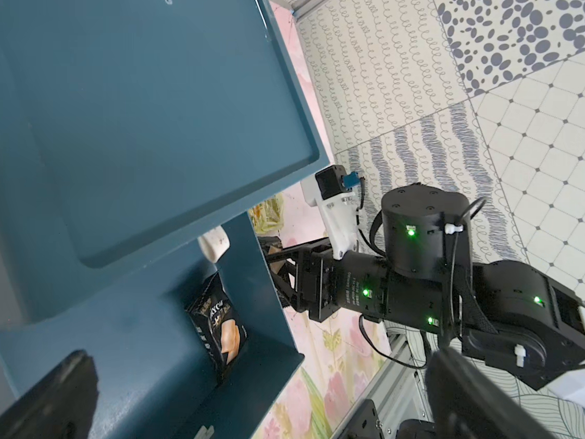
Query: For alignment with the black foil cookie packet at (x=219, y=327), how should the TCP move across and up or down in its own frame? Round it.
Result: Left: 2 inches; down: 8 inches.
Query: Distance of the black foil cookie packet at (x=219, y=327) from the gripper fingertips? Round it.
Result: Approx. 11 inches.
